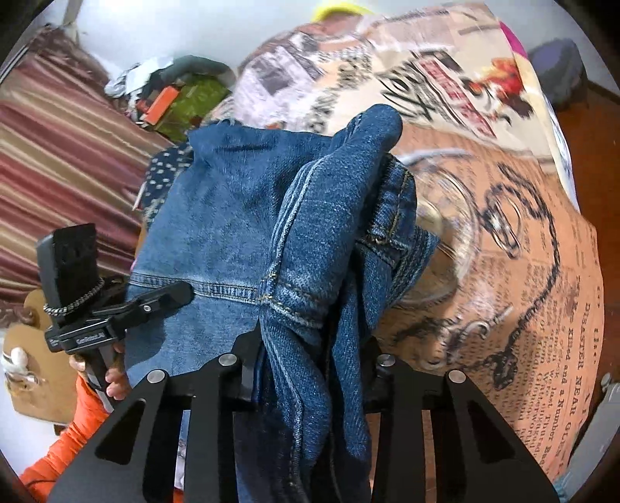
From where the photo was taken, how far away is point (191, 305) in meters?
0.132

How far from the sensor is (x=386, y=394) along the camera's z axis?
61 mm

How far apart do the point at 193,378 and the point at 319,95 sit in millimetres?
435

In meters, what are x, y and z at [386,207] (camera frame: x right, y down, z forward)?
(0.031, -0.018, 0.084)

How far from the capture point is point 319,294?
0.066m

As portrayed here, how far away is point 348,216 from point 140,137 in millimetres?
2035

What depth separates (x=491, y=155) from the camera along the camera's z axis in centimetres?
17.4

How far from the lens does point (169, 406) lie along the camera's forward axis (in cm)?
5.1

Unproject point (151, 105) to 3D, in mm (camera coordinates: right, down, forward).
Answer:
(-980, -984, 1093)

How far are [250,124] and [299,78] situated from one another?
0.167 metres

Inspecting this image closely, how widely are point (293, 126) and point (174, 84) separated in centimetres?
142.9

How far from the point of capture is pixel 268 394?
65mm

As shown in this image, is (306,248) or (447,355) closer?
(306,248)

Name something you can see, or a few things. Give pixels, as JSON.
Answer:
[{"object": "newspaper-print cover", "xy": [523, 271]}]

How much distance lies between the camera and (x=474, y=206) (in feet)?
0.518

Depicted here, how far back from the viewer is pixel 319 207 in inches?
2.69

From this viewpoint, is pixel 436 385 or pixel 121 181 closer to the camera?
pixel 436 385

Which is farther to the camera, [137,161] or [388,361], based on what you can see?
[137,161]
